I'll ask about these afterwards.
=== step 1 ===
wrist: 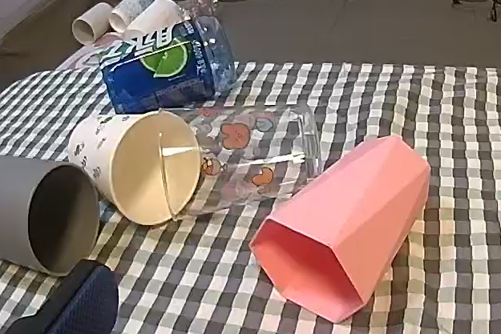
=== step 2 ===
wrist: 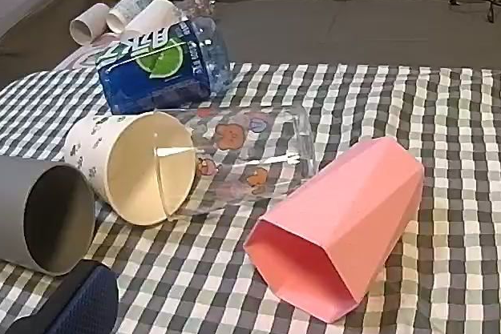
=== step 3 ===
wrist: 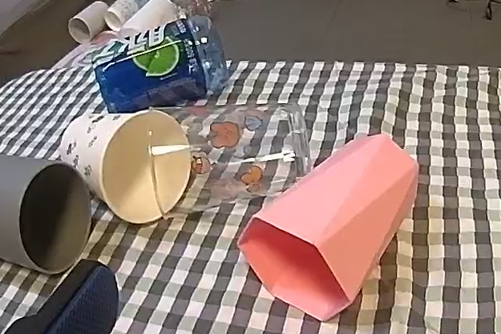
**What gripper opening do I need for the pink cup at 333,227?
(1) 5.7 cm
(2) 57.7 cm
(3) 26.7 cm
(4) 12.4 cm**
1

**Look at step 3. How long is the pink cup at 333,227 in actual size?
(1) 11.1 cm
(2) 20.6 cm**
1

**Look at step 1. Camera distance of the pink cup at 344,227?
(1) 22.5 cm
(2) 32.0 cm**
1

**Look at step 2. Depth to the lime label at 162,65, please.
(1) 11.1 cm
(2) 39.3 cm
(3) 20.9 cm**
2

